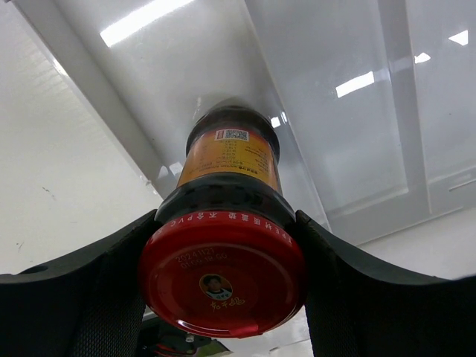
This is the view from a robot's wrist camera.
The red-capped jar less wide than 0.08 m?
A. Yes
B. No
A.
depth of the red-capped jar
A. 0.033 m
B. 0.019 m
C. 0.058 m
D. 0.101 m
D.
